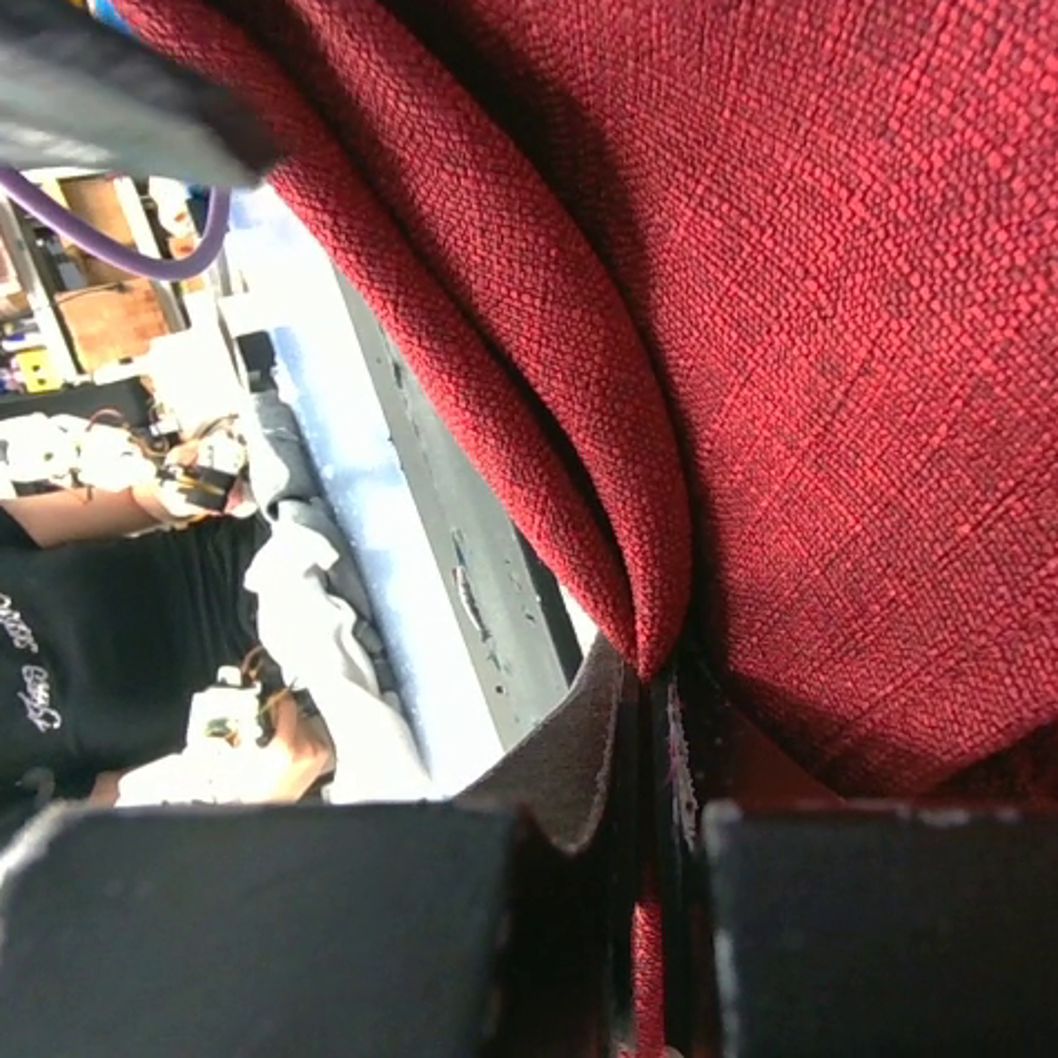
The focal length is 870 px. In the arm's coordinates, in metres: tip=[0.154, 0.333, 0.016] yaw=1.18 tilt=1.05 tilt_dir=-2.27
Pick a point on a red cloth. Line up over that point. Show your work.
Red cloth: at (974, 295)
Spot straight below the gripper: (650, 647)
Error right in the picture: about 0.048 m
Error up in the picture: about 0.075 m
Picture right, in the arm's axes = (cos(yaw), sin(yaw)) = (cos(1.18), sin(1.18)) = (0.381, 0.925)
Picture up, in the arm's axes = (-sin(yaw), cos(yaw)) = (-0.925, 0.381)
Move = error right * picture right + error up * picture up = 0.048 * (0.381, 0.925) + 0.075 * (-0.925, 0.381) = (-0.051, 0.073) m
Target = tip + move = (0.154, 0.333) + (-0.051, 0.073) = (0.103, 0.406) m
Length of the move = sqrt((-0.051)^2 + 0.073^2) = 0.089 m
Lined up to begin with (within 0.02 m)? 0.089 >= 0.02, so no
